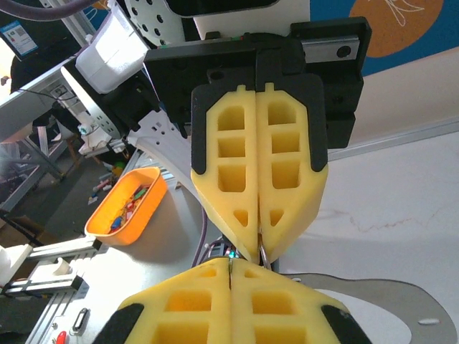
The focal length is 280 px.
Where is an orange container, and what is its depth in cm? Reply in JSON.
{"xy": [99, 222], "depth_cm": 79.0}
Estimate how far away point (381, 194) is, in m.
0.535
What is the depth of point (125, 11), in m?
0.252
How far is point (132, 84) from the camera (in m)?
0.406
